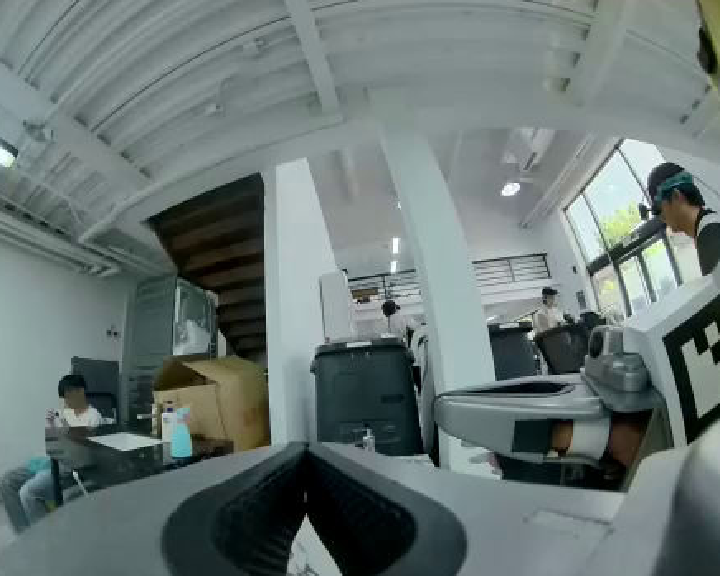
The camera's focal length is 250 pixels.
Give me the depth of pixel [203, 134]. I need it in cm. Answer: Approx. 148.9 centimetres.
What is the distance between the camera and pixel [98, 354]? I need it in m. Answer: Approx. 1.890 metres.
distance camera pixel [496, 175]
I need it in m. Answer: Approx. 5.932 metres.
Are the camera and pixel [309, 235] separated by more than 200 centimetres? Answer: Yes.
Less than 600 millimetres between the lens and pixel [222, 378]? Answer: No.
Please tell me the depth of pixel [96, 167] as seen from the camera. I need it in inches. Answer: Approx. 44.3 inches.
